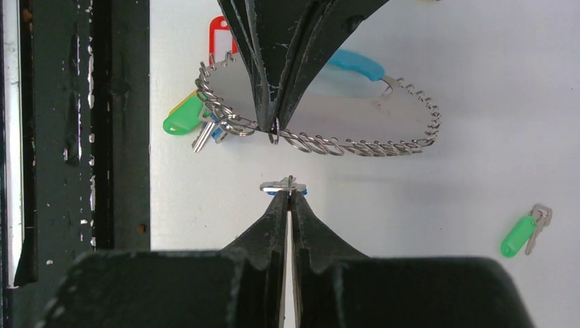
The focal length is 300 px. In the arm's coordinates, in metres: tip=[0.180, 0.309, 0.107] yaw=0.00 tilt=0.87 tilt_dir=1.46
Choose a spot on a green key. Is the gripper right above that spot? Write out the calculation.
Green key: at (522, 231)
Where the gripper would land: (272, 181)
Error right in the picture ≈ 0.248 m
Error up in the picture ≈ -0.054 m
Picture right, in the arm's axes = (cos(yaw), sin(yaw)) = (cos(0.00), sin(0.00)) = (1.000, 0.000)
Picture up, in the arm's axes = (-sin(yaw), cos(yaw)) = (0.000, 1.000)
Move = error right × picture right + error up × picture up = 0.248 × (1.000, 0.000) + (-0.054) × (0.000, 1.000) = (0.248, -0.054) m
New position = tip + move = (0.180, 0.309) + (0.248, -0.054) = (0.428, 0.255) m
Distance to move = √(0.248² + (-0.054)²) = 0.254 m
Lined up (within 0.02 m)? 0.254 ≥ 0.02, so no
